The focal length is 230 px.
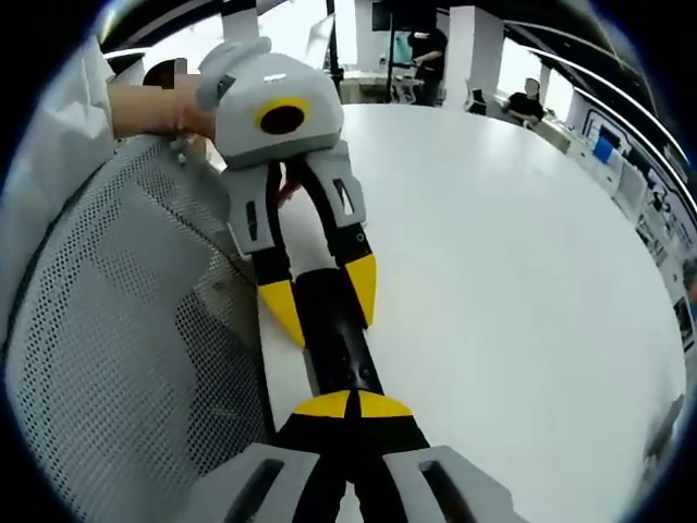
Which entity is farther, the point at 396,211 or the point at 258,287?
the point at 396,211

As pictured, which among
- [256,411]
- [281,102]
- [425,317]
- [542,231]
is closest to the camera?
[281,102]

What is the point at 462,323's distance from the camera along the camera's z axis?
16.2 cm

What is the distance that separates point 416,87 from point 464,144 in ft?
6.256

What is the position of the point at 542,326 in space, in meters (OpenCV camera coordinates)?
(0.180, 0.044, 0.154)

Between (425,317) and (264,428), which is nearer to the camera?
(264,428)

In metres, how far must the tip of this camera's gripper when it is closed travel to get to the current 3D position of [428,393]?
0.047

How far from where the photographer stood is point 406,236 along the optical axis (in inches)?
8.49

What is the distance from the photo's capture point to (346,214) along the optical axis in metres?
0.138

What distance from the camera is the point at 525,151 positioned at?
0.427 meters

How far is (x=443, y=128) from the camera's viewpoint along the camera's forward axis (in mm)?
445

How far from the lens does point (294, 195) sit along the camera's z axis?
10.22 inches

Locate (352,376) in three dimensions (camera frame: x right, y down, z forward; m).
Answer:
(0.002, 0.060, 0.132)

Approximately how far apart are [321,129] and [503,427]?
8.83 inches

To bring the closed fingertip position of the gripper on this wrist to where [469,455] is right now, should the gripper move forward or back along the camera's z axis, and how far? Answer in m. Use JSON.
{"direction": "back", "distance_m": 0.024}

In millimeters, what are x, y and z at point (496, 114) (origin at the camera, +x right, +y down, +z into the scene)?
(1650, -1843, 1683)

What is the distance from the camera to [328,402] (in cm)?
9.2

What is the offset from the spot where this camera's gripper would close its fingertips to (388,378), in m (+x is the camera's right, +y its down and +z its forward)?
(0.015, 0.011, 0.013)

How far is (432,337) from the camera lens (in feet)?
0.514

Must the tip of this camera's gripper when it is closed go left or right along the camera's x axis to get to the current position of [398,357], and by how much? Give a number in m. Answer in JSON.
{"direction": "right", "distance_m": 0.022}

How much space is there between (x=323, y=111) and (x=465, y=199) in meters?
0.234

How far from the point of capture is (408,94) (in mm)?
1569

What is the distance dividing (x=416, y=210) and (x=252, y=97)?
0.677 feet

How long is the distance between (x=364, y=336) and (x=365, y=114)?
57.2 cm

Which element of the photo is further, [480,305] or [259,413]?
[480,305]

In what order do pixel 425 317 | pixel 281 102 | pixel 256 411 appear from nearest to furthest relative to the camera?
pixel 281 102 → pixel 256 411 → pixel 425 317

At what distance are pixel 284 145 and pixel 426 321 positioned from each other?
152 millimetres
